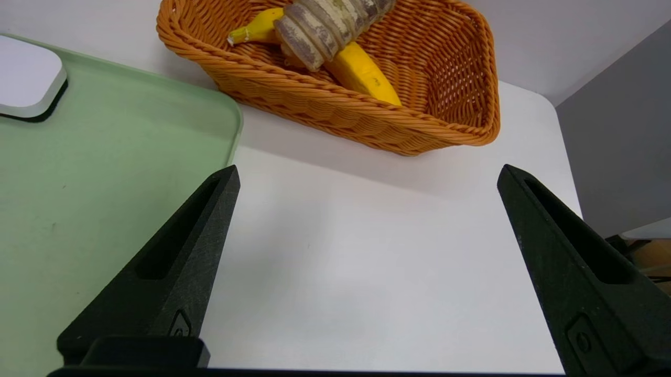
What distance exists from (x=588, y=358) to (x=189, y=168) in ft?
0.956

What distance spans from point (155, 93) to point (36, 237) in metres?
0.152

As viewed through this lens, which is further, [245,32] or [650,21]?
[650,21]

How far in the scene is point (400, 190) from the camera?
0.347 m

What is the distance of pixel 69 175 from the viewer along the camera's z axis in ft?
0.866

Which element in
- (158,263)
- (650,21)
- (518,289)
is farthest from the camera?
(650,21)

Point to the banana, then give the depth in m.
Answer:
(361,73), 0.338 m

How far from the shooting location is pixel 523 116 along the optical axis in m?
0.457

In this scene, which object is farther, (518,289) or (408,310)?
(518,289)

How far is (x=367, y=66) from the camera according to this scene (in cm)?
34.1

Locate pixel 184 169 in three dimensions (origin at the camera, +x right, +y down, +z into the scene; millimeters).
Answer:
(-132, -18, 291)

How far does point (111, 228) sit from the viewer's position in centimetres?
25.5

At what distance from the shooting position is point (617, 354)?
0.064 m

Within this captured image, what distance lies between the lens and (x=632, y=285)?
0.069m

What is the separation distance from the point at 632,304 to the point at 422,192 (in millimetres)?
290

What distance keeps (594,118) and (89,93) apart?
31.64 inches

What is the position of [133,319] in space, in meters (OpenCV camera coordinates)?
(-0.039, 0.025, 0.065)

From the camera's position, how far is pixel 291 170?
1.057 feet
